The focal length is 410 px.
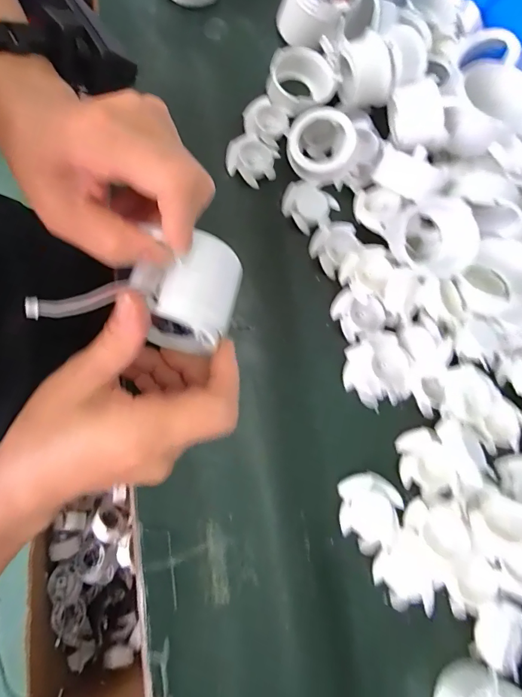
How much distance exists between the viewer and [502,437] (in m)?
0.347

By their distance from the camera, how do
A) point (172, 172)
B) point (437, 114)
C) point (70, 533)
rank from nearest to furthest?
point (172, 172), point (437, 114), point (70, 533)

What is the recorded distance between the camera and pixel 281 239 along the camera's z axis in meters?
0.320

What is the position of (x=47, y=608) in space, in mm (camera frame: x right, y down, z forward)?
(-367, 410, 764)

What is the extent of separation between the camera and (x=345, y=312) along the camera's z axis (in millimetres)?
318

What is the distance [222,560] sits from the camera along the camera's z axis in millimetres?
293

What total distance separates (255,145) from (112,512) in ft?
2.386

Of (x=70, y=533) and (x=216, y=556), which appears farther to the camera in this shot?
(x=70, y=533)

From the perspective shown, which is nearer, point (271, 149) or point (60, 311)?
point (60, 311)

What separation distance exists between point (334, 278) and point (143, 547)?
220mm

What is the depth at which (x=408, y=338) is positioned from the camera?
12.66 inches

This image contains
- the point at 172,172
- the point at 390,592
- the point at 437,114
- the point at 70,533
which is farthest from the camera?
the point at 70,533

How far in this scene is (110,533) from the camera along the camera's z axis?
0.776 m

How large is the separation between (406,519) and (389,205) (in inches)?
8.67

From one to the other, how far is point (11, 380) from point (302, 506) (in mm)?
290

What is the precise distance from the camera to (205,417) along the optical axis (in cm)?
20.0

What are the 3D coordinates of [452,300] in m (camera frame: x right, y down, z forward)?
(0.137, -0.044, 0.327)

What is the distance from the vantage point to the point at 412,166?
0.938ft

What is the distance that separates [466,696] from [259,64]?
0.458m

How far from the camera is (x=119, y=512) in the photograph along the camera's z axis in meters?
0.814

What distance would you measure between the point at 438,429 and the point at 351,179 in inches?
7.58

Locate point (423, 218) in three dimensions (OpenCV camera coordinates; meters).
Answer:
(0.121, -0.105, 0.319)

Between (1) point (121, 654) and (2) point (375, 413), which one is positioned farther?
(1) point (121, 654)
